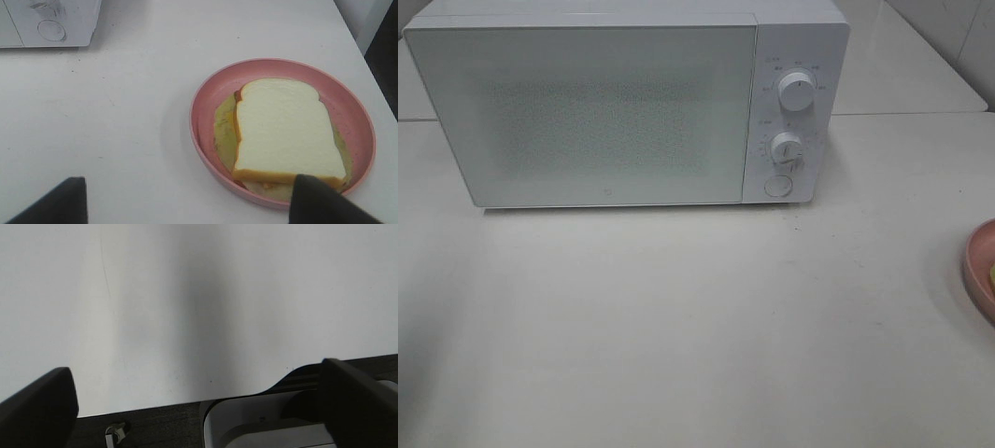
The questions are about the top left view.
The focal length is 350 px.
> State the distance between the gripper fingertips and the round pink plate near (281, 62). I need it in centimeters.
It measures 38.2 cm.
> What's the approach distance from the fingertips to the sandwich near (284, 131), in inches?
Something like 9.3 in.
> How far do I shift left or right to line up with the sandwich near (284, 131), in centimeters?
Maybe 10.5 cm to the right.
